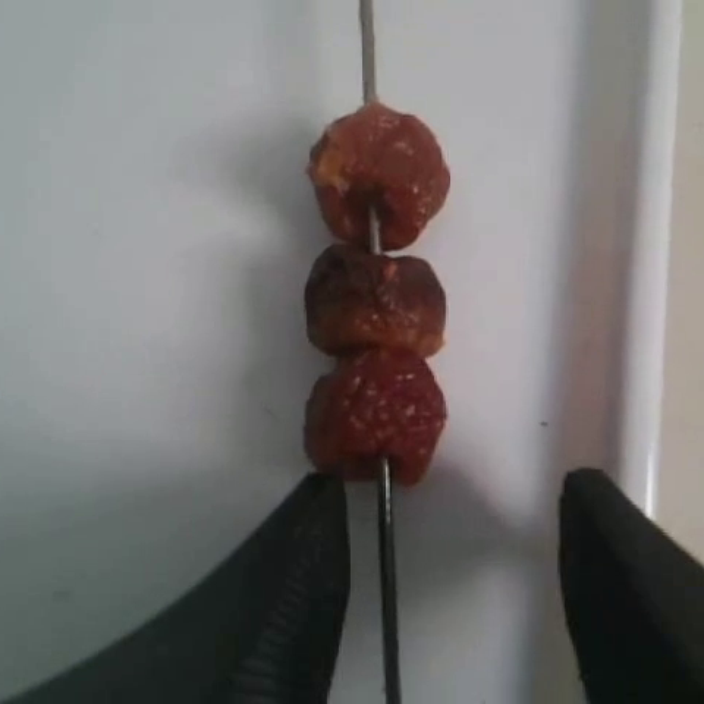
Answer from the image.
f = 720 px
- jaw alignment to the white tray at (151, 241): left: 6.1 cm, up: 3.8 cm
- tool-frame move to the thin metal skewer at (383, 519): left: 1.2 cm, up: 0.2 cm, back: 0.0 cm
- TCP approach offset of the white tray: 4.4 cm
